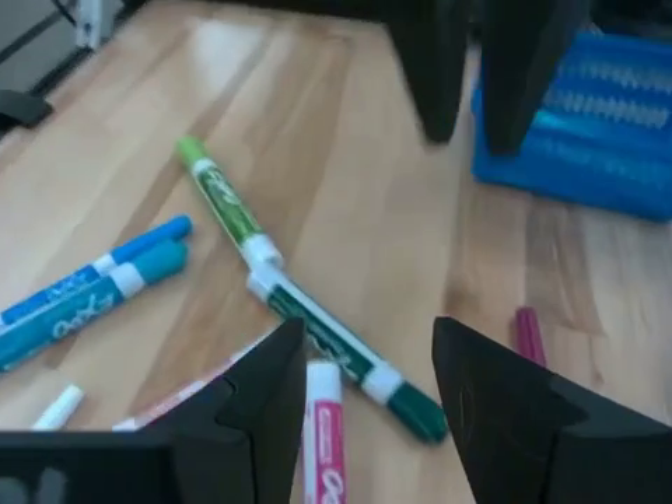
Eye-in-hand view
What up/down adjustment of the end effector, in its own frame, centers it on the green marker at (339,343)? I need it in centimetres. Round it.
down by 6
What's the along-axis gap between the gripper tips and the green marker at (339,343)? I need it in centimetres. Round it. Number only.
9
